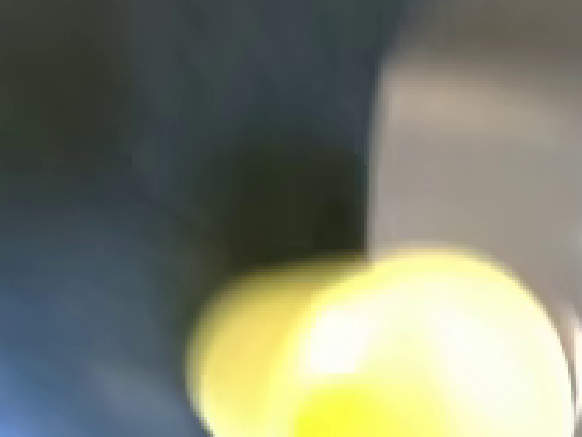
Along the viewing direction, how far away is the yellow cup at (x=412, y=418)?
=> approx. 26.3 centimetres
Pixel (x=561, y=124) — depth?
=> approx. 33.9 centimetres
Which has the larger depth value, pixel (x=124, y=233) or pixel (x=454, y=4)?
=> pixel (x=454, y=4)
What is the distance between the camera and pixel (x=485, y=357)?
=> approx. 24.8 centimetres
So how far away from us is pixel (x=479, y=211) in this picture?
=> approx. 32.2 centimetres
Please compute the straight-line distance between pixel (x=309, y=91) and the yellow cup at (x=412, y=418).
=> approx. 10.5 centimetres
